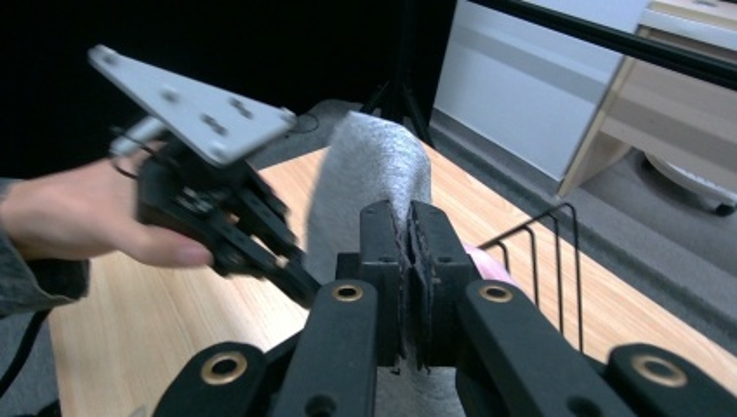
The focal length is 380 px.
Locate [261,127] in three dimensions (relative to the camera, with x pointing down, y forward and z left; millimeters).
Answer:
(-44, 203, 57)

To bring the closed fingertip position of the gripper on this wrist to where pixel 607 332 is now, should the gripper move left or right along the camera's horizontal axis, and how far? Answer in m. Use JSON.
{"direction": "right", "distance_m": 0.268}

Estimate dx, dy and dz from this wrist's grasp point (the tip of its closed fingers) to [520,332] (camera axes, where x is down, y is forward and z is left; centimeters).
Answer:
(1.1, -5.2, -1.5)

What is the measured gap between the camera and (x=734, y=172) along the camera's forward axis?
1.08 m

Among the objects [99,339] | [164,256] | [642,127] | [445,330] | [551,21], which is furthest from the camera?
[642,127]

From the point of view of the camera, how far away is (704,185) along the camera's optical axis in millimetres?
1464

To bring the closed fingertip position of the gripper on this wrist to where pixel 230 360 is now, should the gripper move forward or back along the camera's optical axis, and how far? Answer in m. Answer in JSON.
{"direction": "back", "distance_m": 0.055}

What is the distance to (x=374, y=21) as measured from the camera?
62.65 inches

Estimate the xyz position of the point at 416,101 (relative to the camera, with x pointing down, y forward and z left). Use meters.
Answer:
(-0.461, 1.610, -0.211)

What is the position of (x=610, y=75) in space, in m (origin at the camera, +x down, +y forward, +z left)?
(-0.433, 1.208, -0.788)

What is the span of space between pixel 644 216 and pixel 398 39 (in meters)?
1.18

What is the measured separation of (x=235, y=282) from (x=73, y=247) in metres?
0.23

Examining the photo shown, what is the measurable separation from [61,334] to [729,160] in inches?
61.05

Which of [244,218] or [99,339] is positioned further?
[99,339]

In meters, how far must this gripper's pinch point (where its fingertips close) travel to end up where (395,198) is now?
0.01

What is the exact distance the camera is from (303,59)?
153.2 cm

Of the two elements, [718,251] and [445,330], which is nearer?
[445,330]

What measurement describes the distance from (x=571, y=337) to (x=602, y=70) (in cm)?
113.5

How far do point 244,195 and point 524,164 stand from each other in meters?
1.55

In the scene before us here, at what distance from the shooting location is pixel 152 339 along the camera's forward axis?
1.296 ft

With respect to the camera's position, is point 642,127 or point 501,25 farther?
point 501,25

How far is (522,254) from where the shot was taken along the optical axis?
513 mm

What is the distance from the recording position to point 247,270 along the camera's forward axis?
0.23 metres

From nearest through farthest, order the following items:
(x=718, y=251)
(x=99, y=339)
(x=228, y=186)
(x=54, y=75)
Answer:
(x=228, y=186) < (x=99, y=339) < (x=54, y=75) < (x=718, y=251)

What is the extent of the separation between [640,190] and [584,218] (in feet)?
1.20

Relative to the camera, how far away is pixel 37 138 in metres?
1.17

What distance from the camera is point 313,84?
5.407 ft
